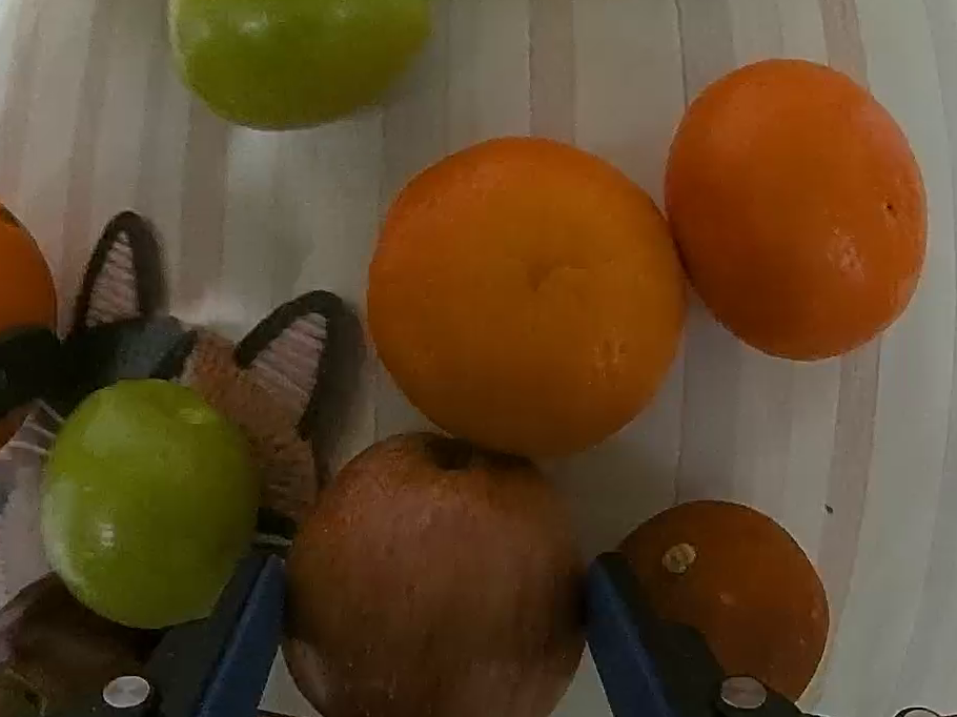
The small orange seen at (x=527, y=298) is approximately 6 centimetres in width.
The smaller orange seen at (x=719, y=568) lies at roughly 12 centimetres from the camera.
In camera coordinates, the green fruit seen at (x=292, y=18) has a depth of 12 centimetres.
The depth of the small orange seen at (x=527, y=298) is 12 centimetres.
